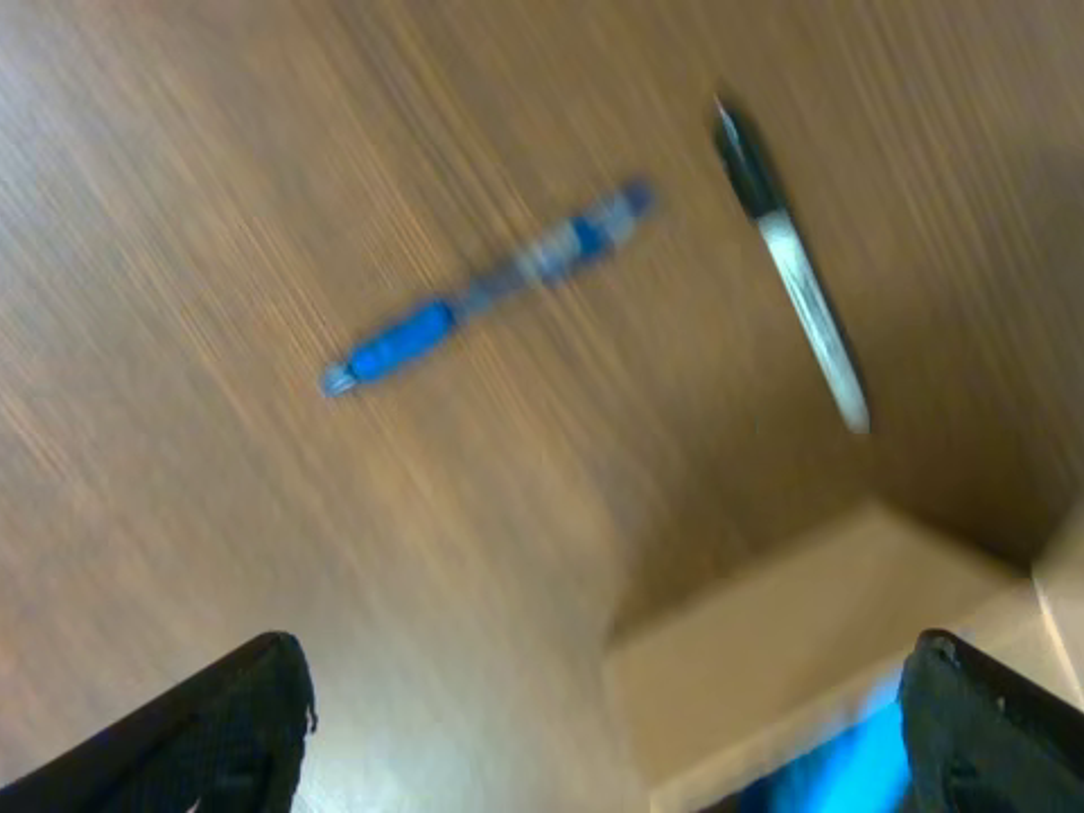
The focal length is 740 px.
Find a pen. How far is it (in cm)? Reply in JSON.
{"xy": [581, 240], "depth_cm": 28.4}
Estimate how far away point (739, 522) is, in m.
0.309
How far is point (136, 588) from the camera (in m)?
0.279
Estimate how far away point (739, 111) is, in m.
0.288
